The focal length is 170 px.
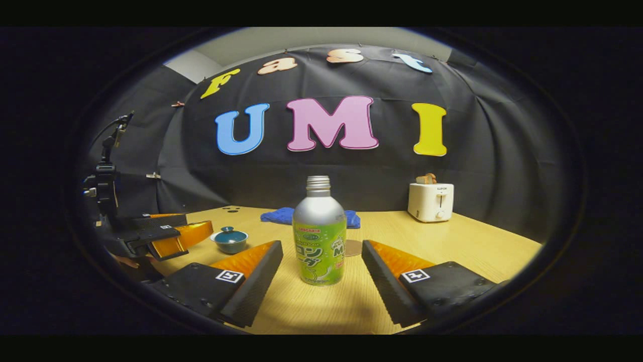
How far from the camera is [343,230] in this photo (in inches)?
7.92

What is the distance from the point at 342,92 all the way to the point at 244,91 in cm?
50.3

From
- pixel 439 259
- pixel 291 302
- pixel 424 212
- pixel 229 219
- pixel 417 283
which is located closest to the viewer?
pixel 417 283

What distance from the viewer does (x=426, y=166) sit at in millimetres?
594

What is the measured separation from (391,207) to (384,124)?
0.413 metres

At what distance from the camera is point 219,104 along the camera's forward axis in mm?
639

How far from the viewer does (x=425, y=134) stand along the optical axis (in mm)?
559

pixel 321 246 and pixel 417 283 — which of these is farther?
pixel 321 246

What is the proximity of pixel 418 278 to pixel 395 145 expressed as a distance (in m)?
0.640

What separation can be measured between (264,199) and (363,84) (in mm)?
770

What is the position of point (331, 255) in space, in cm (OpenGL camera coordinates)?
(1.3, -10.6, -19.3)

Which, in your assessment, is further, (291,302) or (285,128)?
(285,128)

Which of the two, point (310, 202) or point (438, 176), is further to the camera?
point (438, 176)

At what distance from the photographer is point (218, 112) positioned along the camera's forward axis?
64.3 centimetres

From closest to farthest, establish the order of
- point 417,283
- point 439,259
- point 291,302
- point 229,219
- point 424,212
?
point 417,283 < point 291,302 < point 439,259 < point 424,212 < point 229,219

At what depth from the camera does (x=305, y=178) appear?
0.688 metres

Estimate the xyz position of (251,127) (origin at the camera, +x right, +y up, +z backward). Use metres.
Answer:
(-0.323, 0.297, -0.643)

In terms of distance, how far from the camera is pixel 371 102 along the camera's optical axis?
22.65 inches

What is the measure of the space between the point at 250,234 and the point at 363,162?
0.522 metres

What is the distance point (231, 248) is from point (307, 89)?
0.733m

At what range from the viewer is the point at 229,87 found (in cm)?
62.7

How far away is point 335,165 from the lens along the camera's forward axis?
657 mm

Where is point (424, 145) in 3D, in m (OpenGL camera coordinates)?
(0.442, 0.194, -0.571)
